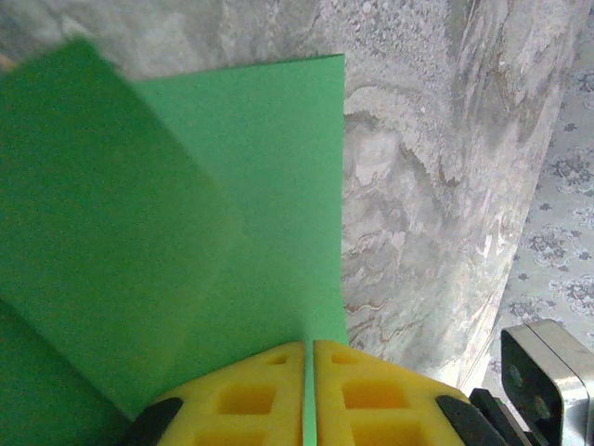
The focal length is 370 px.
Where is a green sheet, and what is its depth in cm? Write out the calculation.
Pixel: (165, 257)
Edges: (173, 78), (173, 386)
Apparent span = 386 - 78 = 308 px
Actual span: about 5.1 cm
Distance = focal length * actual span / apparent span = 370 * 5.1 / 308 = 6.1 cm
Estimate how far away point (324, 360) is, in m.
0.077
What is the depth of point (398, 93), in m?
0.105
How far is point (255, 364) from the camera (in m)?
0.076
